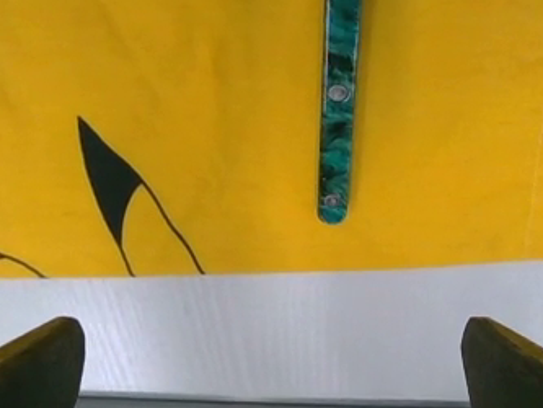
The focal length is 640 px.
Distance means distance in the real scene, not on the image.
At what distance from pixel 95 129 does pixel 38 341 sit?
145mm

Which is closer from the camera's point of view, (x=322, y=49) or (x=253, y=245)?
(x=322, y=49)

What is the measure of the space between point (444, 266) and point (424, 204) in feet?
0.111

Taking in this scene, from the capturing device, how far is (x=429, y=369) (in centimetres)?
30.8

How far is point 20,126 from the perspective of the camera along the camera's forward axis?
256 mm

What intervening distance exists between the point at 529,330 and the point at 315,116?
14.4cm

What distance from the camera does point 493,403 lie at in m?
0.125

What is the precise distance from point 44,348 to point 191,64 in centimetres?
13.7

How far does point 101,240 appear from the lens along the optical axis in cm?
28.4

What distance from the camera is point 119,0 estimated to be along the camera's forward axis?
8.89 inches

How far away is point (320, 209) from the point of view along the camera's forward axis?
256mm

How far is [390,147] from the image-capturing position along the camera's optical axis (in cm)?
24.4

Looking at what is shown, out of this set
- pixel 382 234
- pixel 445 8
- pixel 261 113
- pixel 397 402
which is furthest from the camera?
pixel 397 402

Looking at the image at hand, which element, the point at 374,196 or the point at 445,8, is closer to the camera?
the point at 445,8

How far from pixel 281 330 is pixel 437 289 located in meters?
0.076

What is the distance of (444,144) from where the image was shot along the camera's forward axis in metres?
0.241

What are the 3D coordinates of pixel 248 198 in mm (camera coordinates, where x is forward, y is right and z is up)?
(264, -9, 2)

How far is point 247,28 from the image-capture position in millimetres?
226

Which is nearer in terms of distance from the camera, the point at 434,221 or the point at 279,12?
the point at 279,12

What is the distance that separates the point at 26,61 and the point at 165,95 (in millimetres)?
53

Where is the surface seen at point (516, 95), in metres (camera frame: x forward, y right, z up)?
(0.227, 0.087, 0.039)

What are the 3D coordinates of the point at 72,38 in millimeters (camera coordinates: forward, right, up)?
(235, -72, 60)

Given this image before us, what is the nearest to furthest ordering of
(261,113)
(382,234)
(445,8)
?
(445,8) < (261,113) < (382,234)
